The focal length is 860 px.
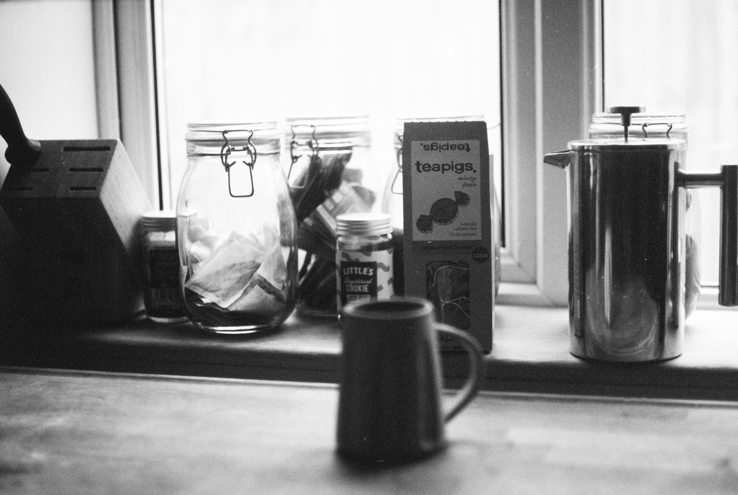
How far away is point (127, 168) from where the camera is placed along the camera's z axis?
1.20 m

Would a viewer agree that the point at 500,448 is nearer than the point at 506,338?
Yes

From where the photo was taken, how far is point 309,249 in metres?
1.20

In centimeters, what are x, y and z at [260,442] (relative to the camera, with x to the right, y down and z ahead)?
(-10, 18, 79)

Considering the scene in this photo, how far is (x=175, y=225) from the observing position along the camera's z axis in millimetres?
1170

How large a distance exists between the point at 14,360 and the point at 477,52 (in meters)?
0.78

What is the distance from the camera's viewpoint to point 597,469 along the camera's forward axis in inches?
27.8

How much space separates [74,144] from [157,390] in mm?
418

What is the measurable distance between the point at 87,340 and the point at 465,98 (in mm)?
643

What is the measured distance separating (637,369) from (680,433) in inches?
6.5

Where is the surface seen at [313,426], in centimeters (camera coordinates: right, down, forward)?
(-5, 17, 83)

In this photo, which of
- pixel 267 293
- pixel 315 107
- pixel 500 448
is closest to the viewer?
pixel 500 448

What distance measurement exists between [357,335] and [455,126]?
1.20ft

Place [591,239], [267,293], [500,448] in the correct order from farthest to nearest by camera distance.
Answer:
[267,293], [591,239], [500,448]

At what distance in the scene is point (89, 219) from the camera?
1136mm

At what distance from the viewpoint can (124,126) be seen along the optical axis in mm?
1410

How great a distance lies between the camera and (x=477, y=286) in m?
1.00

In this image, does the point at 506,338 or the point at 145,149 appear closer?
the point at 506,338

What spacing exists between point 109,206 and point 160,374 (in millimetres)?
233

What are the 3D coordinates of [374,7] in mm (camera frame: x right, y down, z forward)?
(9, -365, 1310)

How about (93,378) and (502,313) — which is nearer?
(93,378)

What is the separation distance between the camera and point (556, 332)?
43.6 inches

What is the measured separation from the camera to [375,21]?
4.30 feet
